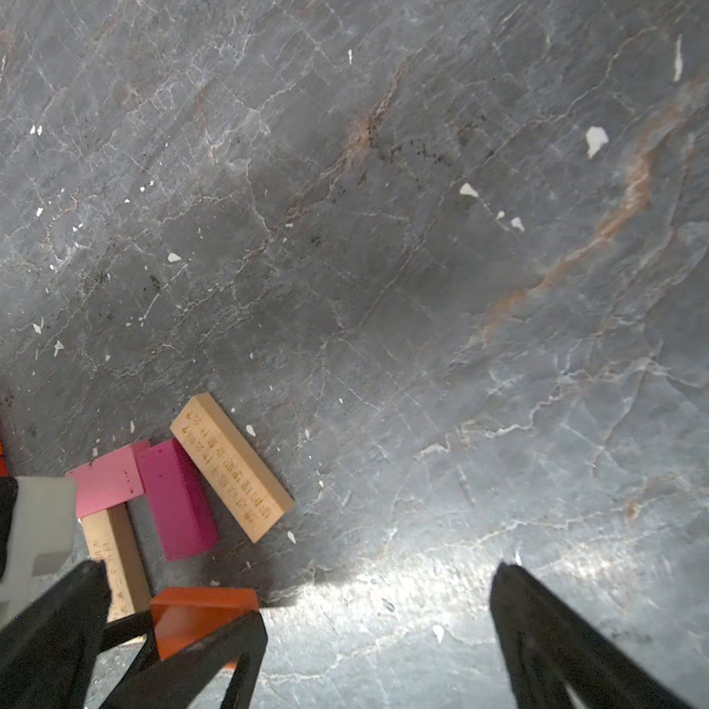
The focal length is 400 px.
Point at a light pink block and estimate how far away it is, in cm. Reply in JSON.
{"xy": [108, 478], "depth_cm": 23.9}
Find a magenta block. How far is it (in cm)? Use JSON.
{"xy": [171, 476], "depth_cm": 22.2}
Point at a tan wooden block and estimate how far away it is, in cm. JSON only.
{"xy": [257, 500], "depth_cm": 20.2}
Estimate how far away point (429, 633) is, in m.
0.186
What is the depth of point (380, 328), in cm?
19.2
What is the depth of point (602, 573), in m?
0.160
